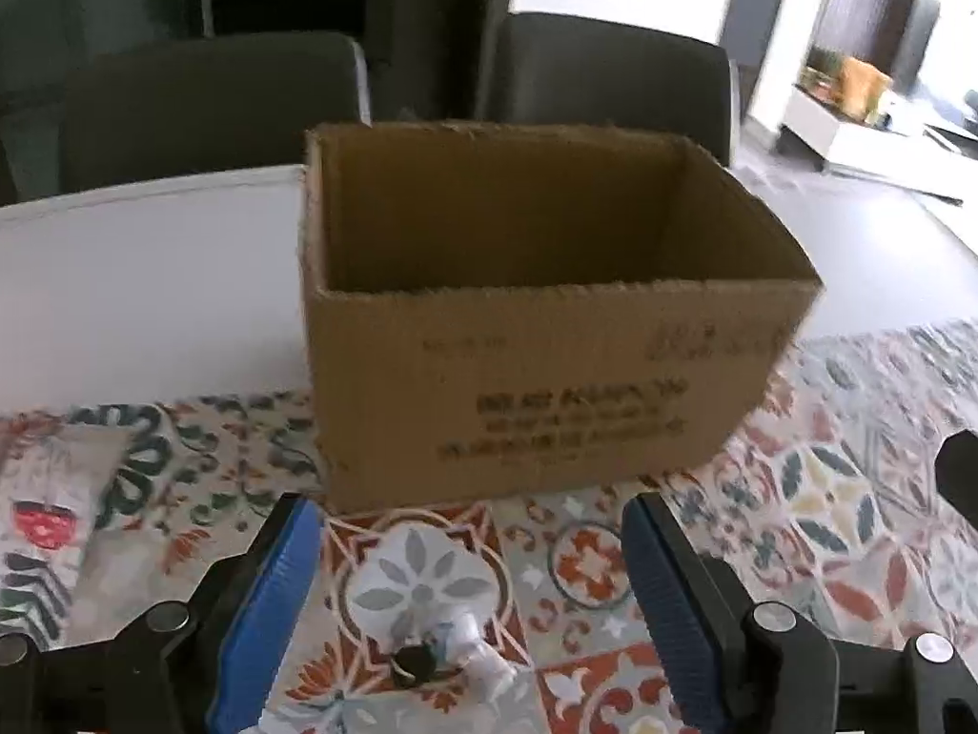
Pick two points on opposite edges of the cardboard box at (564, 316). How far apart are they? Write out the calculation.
Actual size ~ 20.4 cm
Opposite edges: (545, 127), (581, 484)
Size in pixels = sqrt((581 - 545)**2 + (484 - 127)**2) = 359 px
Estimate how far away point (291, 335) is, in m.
0.398
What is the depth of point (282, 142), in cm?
57.6
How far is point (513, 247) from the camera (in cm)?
37.4
